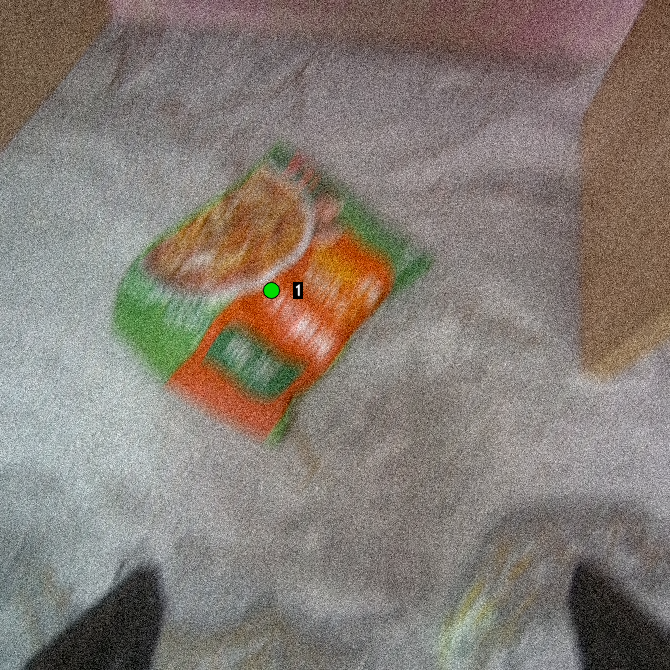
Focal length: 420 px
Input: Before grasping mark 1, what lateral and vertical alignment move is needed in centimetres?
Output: Left: 4.3 centimeters, up: 1.6 centimeters
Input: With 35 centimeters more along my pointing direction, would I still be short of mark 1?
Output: No
